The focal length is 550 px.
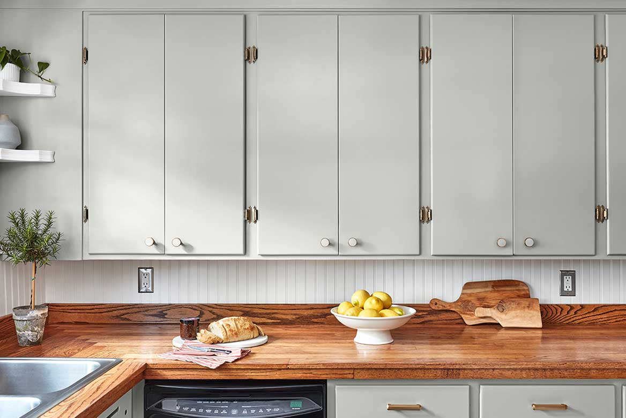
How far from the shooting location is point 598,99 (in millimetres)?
2160

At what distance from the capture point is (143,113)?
2.17 meters

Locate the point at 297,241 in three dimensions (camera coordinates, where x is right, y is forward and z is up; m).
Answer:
(-0.06, 2.16, -0.13)

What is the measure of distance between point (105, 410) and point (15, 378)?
52cm

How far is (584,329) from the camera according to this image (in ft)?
7.73

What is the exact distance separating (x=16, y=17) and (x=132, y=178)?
0.79 metres

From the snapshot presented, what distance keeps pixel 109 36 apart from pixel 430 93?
1.29 metres

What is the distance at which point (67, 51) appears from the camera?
7.17 ft

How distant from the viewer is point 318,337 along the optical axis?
2.20m

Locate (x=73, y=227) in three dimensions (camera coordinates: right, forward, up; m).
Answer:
(-0.95, 2.18, -0.07)

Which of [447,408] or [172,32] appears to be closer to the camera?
[447,408]

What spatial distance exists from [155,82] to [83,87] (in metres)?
0.29

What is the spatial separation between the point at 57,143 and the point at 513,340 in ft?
6.44

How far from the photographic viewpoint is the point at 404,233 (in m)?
2.16

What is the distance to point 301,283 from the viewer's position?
2506 millimetres

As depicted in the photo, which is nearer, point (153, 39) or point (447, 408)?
point (447, 408)

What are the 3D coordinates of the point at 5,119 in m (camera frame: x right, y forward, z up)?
(-1.18, 2.11, 0.34)

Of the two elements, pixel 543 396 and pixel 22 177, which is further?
pixel 22 177

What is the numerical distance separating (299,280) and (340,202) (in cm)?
52

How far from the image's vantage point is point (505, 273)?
2.49 metres

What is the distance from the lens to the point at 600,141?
2.16 meters
